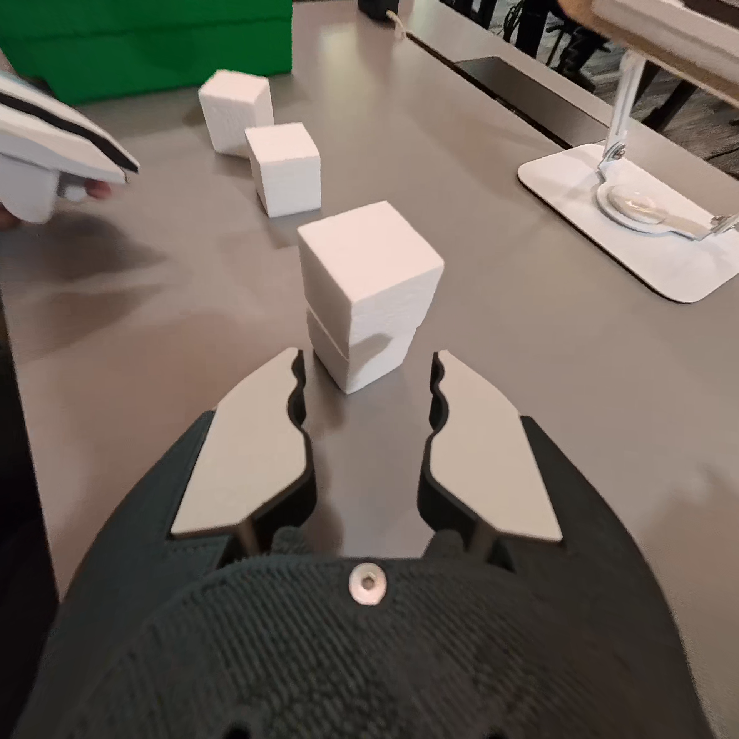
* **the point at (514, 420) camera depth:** 0.091 m
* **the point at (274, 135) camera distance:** 0.255 m
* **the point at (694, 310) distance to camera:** 0.280 m
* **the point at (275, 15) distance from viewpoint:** 0.356 m
